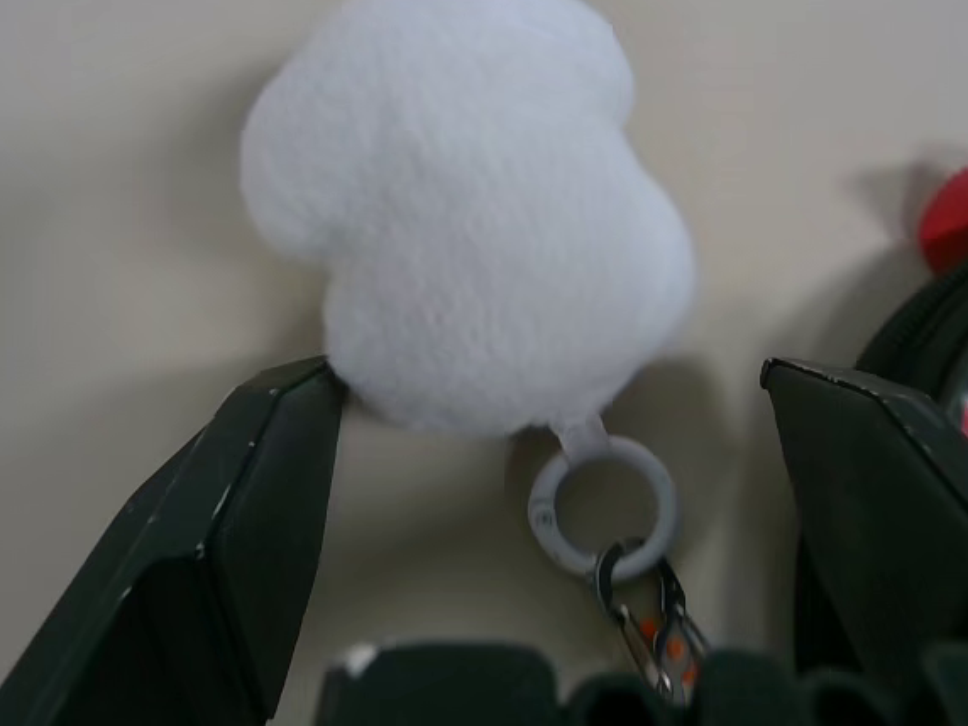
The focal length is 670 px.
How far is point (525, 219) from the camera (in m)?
0.08
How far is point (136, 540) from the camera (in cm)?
6.0
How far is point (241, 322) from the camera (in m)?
0.11
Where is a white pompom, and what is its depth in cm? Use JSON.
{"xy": [473, 192], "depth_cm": 7.8}
